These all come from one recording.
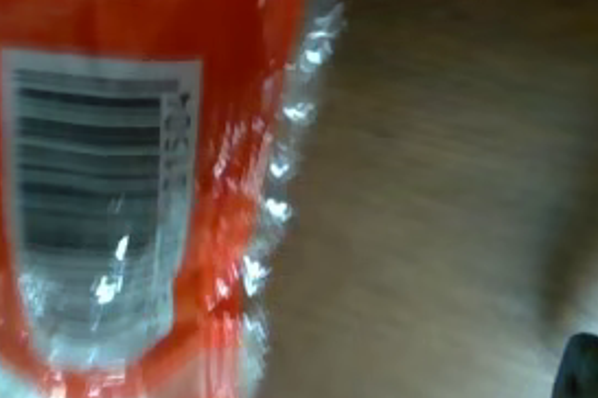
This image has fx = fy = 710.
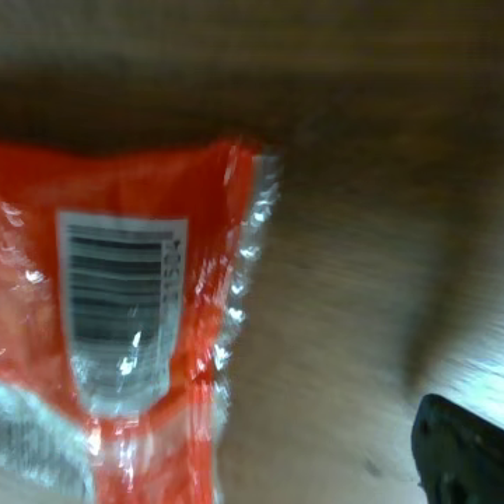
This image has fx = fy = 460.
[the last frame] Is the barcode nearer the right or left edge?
Left.

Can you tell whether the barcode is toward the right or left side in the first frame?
Left.

